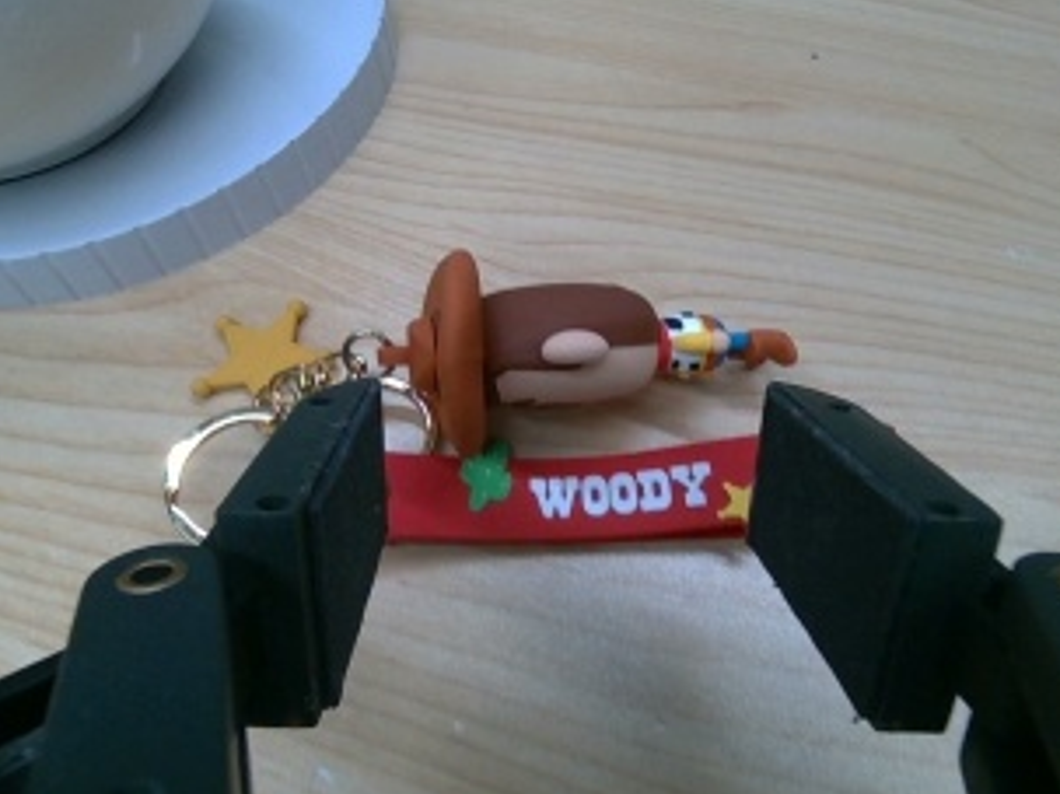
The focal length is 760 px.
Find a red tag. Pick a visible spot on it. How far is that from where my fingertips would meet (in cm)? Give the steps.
Where the fingertips would meet: at (569, 456), depth ~ 11.2 cm
Red tag: at (673, 491), depth ~ 13.7 cm
Ahead = object depth - fingertip depth = 13.7 - 11.2 = 2.5 cm
Right of the fingertips ~ 2.1 cm
Down from the fingertips ~ 0.8 cm
Total distance = sqrt(ahead**2 + right**2 + down**2) = sqrt(2.5**2 + 2.1**2 + 0.8**2) = 3.4 cm
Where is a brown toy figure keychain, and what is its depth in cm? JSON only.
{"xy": [543, 344], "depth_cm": 12.6}
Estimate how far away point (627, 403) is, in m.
0.15
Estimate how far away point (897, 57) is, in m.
0.20
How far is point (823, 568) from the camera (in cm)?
8.1
